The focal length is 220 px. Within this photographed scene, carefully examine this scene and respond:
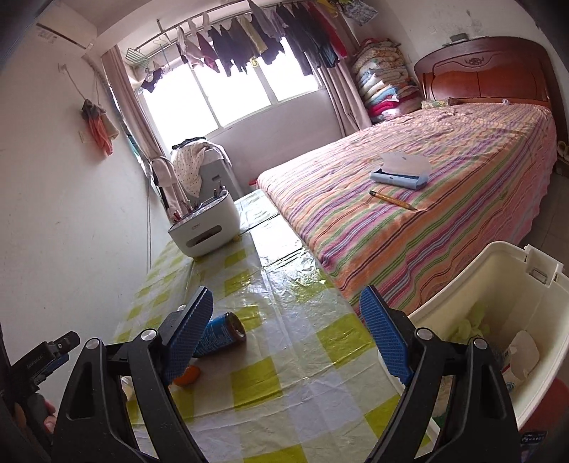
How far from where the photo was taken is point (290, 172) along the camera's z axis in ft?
3.610

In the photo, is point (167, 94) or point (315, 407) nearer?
point (315, 407)

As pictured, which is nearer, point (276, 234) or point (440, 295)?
point (440, 295)

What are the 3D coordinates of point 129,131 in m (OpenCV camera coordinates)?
(-1.256, -0.820, 1.278)

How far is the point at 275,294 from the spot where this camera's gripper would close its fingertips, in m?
0.197

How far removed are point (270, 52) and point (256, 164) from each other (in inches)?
55.13

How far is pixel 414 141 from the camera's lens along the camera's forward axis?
2.230ft

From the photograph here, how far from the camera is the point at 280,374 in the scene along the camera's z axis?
0.629 feet

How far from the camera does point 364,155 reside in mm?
748

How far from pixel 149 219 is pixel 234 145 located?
1.635 metres

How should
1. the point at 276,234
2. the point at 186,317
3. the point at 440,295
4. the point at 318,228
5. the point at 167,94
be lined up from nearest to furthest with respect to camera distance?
the point at 186,317 < the point at 440,295 < the point at 318,228 < the point at 276,234 < the point at 167,94

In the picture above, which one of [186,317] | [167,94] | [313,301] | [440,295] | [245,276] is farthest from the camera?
[167,94]

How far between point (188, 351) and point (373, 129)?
162.9 cm

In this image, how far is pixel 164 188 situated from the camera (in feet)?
5.238

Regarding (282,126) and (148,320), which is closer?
(148,320)

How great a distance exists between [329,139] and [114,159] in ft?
8.198

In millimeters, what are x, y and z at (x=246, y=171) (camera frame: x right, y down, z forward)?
(-497, -774, 2645)

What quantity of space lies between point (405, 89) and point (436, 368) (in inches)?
107.93

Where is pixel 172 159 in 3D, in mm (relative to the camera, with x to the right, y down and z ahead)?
(-1153, -753, 1920)

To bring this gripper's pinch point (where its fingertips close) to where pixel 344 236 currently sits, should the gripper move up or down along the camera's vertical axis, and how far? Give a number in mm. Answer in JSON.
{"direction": "up", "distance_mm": 32}

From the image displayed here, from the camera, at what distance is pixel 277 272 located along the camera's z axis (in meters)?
0.368

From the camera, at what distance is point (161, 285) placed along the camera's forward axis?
55.4cm

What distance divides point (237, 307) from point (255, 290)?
0.138ft

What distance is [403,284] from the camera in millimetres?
296

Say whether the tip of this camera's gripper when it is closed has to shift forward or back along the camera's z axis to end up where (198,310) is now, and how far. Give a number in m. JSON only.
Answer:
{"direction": "back", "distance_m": 0.034}

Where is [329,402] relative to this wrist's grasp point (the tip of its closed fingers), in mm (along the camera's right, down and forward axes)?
(37, 108, 15)

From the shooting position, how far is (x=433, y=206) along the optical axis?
1.058 ft
